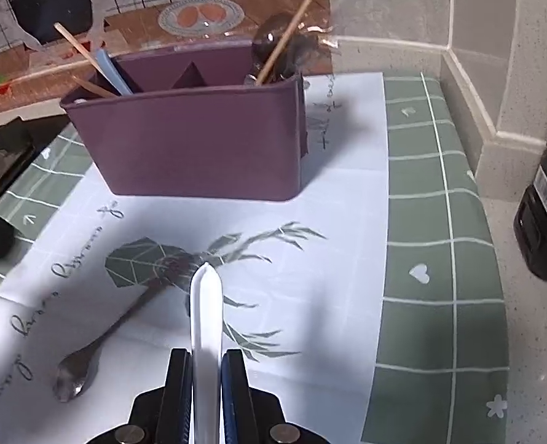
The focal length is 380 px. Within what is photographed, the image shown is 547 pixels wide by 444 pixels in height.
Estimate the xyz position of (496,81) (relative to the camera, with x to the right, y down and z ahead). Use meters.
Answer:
(0.190, -0.120, 0.261)

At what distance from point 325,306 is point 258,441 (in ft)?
0.552

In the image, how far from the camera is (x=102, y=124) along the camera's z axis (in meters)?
0.273

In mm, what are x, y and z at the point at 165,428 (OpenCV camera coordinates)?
(-22, 44, 70)

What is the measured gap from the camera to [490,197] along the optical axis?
0.292 metres

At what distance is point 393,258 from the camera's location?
0.255 metres

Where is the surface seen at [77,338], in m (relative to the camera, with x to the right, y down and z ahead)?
(-0.133, 0.079, 0.226)

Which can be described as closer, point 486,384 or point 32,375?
point 486,384

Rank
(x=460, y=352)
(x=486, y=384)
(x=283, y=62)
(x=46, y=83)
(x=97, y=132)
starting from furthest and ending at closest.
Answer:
(x=46, y=83), (x=97, y=132), (x=283, y=62), (x=460, y=352), (x=486, y=384)

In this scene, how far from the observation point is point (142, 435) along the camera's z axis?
0.066 meters

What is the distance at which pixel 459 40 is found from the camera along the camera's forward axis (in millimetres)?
361

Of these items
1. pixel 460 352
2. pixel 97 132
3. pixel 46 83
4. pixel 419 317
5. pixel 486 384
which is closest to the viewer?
pixel 486 384

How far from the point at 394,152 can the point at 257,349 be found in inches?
8.53

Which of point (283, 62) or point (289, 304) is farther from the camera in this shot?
point (283, 62)

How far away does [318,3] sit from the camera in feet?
1.322

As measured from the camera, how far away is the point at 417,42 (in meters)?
0.410

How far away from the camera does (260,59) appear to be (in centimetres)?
28.2

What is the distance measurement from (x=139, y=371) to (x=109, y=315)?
53 millimetres

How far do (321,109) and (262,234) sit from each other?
19.1 centimetres

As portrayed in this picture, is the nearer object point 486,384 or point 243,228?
point 486,384

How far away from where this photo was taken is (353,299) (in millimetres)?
235

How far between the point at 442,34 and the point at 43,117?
57.0 cm

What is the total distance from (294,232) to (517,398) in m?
0.196
